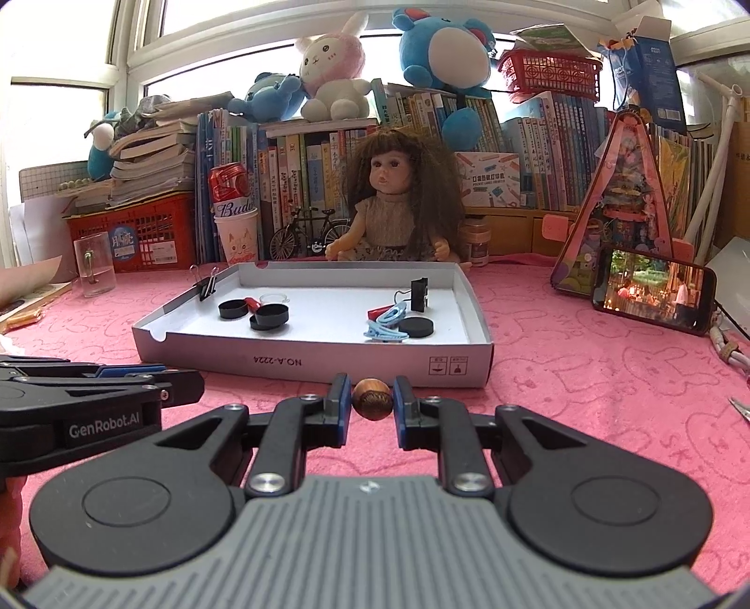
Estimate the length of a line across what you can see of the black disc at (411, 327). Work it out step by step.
Physical size ≈ 3.2 cm
Edge pixels: (398, 327), (433, 327)
Apparent size = 433 - 398 = 35 px
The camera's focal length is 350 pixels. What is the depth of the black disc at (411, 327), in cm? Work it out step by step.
Distance = focal length · physical size / apparent size = 350 · 3.2 / 35 = 32.0 cm
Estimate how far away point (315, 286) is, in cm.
45.7
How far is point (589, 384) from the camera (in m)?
0.226
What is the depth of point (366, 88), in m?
0.582
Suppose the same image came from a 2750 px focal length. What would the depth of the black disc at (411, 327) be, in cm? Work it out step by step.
Distance = focal length · physical size / apparent size = 2750 · 3.2 / 35 = 251.4 cm
